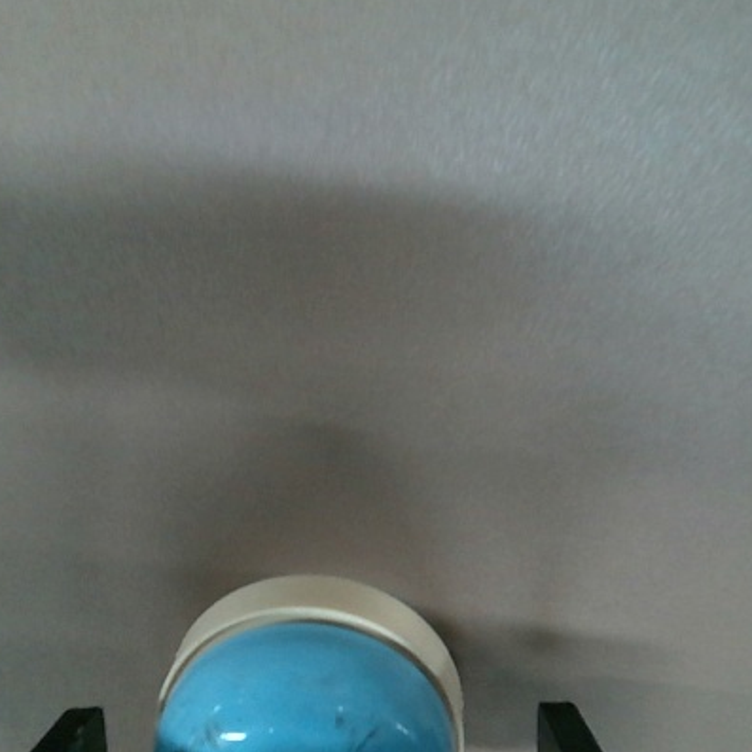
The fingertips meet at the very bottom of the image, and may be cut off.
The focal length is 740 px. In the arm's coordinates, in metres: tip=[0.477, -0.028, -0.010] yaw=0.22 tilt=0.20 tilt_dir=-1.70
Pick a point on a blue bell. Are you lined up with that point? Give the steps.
Blue bell: pixel (309, 737)
Going straight down, the gripper lands at: (321, 718)
Gap right in the image ≈ 0.003 m
Gap up in the image ≈ 0.022 m (as if seen from straight overhead; perspective puts the point's pixel below the landing spot)
Image right, in the arm's axes = (cos(yaw), sin(yaw)) = (cos(0.22), sin(0.22)) = (0.976, 0.218)
Image up, in the arm's axes = (-sin(yaw), cos(yaw)) = (-0.218, 0.976)
Move = gap right * image right + gap up * image up = 0.003 * (0.976, 0.218) + 0.022 * (-0.218, 0.976) = (-0.002, 0.022) m
New position = tip + move = (0.477, -0.028) + (-0.002, 0.022) = (0.475, -0.006) m
Length of the move = sqrt((-0.002)^2 + 0.022^2) = 0.022 m
Lined up (within 0.02 m)? 0.022 >= 0.02, so no
